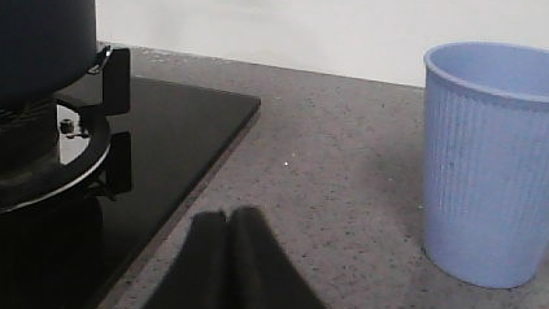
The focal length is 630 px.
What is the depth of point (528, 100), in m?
0.270
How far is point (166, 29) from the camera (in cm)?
65.0
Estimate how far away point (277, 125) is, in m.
0.491
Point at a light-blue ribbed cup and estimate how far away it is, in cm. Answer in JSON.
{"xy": [513, 111], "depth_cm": 27.7}
